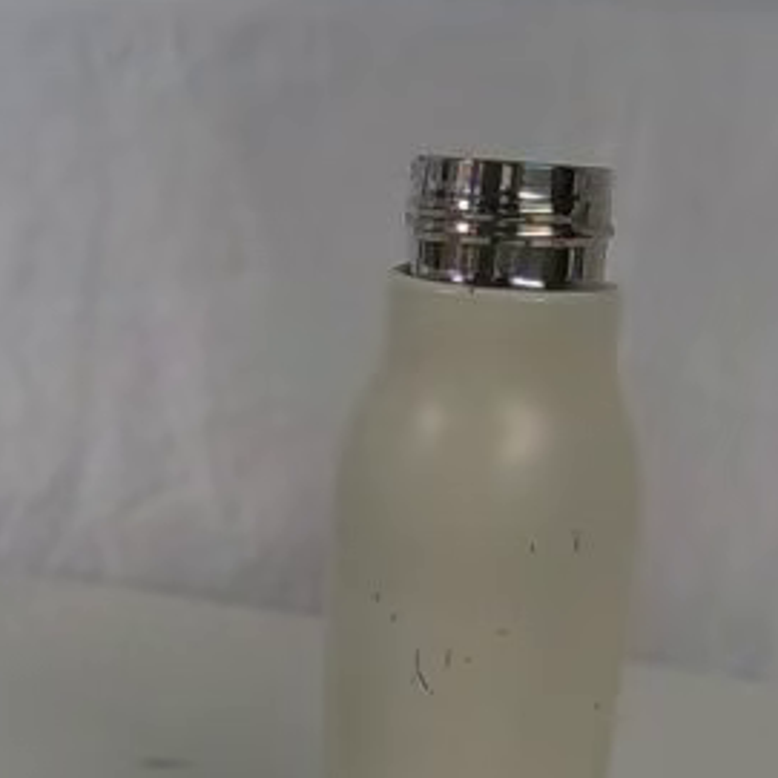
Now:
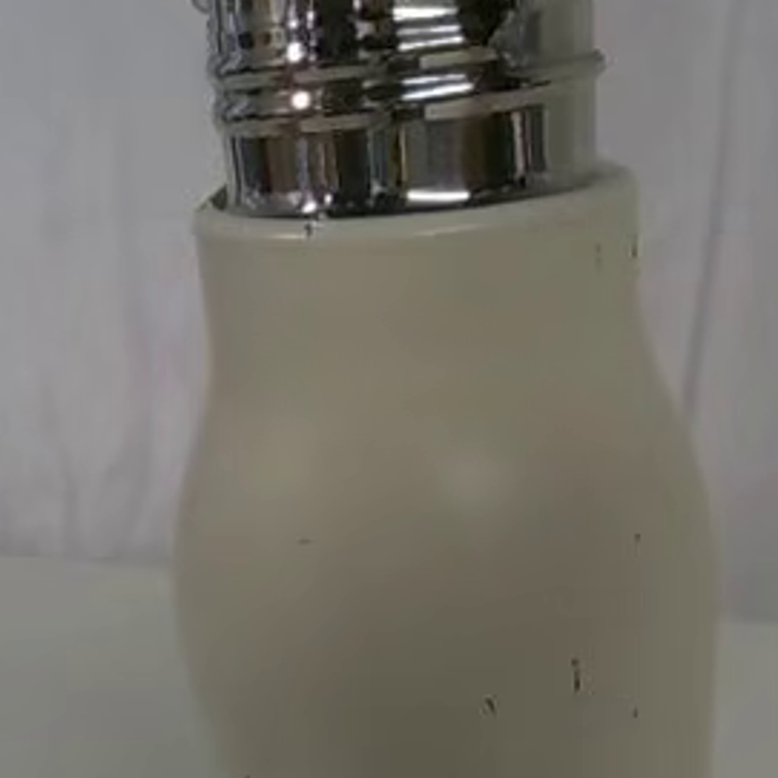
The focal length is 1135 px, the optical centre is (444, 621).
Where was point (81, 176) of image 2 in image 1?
[52, 243]
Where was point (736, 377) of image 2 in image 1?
hidden
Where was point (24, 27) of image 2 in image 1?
[20, 115]
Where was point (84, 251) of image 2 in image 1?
[44, 306]
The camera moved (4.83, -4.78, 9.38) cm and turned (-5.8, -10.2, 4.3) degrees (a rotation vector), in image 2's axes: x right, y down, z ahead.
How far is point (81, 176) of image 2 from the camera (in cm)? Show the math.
Same point in image 1: (52, 243)
Lens distortion: small
Corrected for the turn = (52, 243) rotated by (5.8, 10.2, -4.3) degrees = (226, 155)
Disparity in x = 226 - 81 = 145 px
Pixels from centre = 226 - 444 = -218 px
Depth = (focal length × move right - pixels from centre × move ahead) / disparity = (1135 × 4.83 - (-218) × 9.38) / 145 = (5482.05 - (-2044.84)) / 145 = 7526.89 / 145 = 51.9 cm
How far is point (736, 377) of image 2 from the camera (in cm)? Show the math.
Same point in image 1: hidden, so can't triangulate
Depth ≈ 45.9 cm
